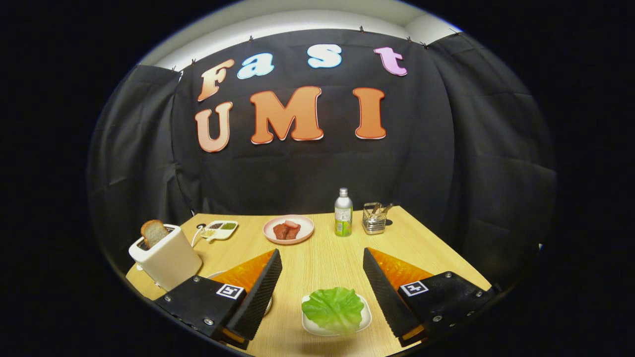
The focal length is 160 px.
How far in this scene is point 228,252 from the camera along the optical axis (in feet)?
1.415

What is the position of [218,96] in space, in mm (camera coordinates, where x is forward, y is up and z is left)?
(666, 593, 606)

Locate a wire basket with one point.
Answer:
(375,218)

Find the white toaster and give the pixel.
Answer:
(169, 260)

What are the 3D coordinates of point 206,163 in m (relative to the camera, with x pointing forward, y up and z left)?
(0.802, 0.153, 0.700)

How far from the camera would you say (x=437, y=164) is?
0.721m

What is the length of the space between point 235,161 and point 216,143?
18.8cm

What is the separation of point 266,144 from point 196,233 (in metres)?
0.571

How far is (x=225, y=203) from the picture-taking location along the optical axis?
868 millimetres

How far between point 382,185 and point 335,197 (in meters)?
0.246

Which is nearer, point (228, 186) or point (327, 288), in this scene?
point (327, 288)

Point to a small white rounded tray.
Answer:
(364, 322)

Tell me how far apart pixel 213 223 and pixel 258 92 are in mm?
762

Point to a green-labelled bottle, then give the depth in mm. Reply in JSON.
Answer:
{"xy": [343, 211], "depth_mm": 516}

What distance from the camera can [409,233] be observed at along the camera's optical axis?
1.664ft

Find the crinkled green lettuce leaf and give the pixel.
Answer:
(333, 309)

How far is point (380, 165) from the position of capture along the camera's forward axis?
75.5cm

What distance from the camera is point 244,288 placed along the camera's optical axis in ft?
0.237

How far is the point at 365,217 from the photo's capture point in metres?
0.559

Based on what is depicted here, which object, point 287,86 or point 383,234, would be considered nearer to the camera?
point 383,234

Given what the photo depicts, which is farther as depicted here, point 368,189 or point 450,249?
point 368,189

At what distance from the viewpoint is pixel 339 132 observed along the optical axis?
717 millimetres

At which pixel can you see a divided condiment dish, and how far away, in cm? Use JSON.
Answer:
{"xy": [220, 229], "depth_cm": 54.4}
